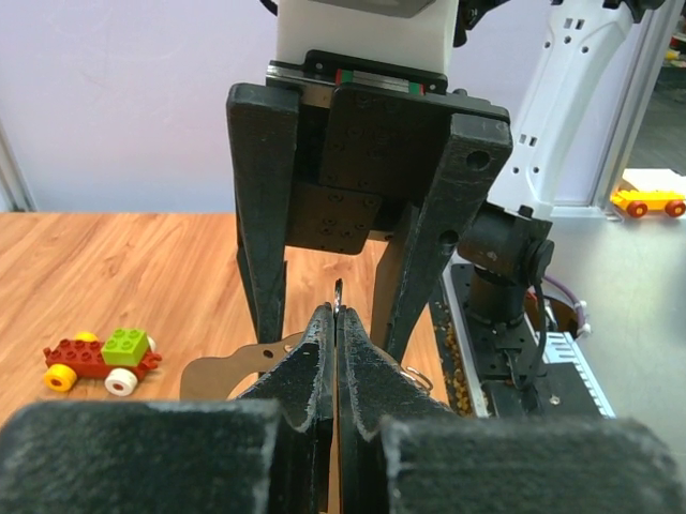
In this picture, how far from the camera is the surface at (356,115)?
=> Approx. 156 mm.
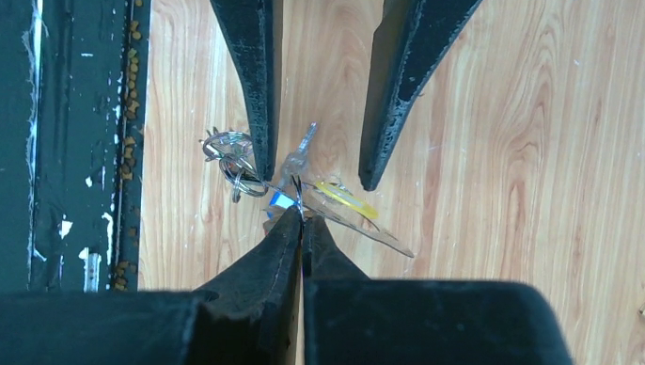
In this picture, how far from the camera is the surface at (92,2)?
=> Approx. 320 mm.
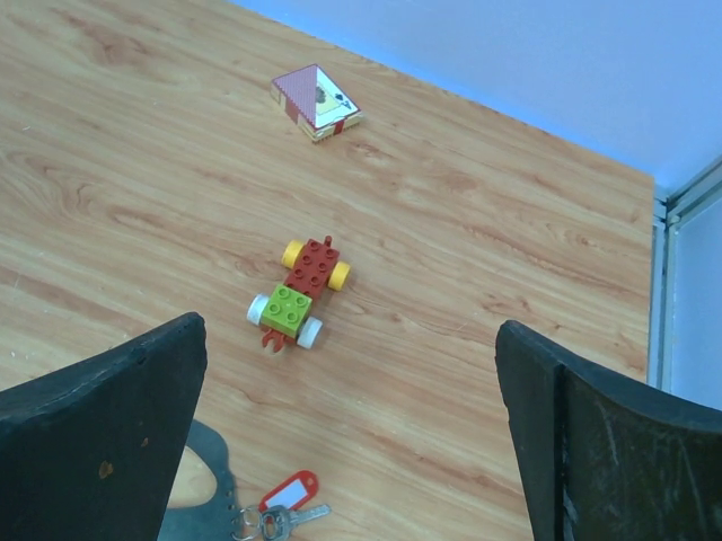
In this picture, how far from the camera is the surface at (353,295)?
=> Approx. 466 mm.
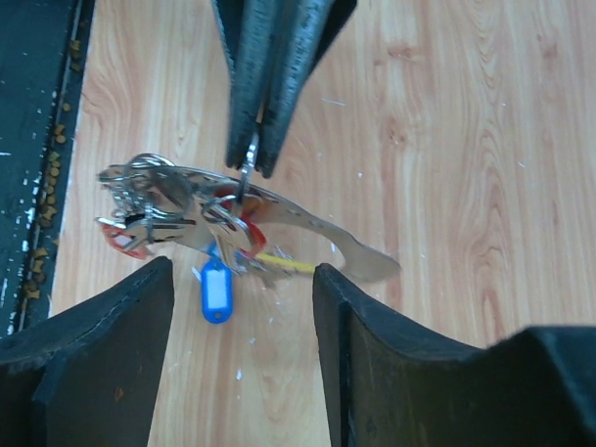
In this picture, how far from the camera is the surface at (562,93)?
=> Approx. 468 mm.
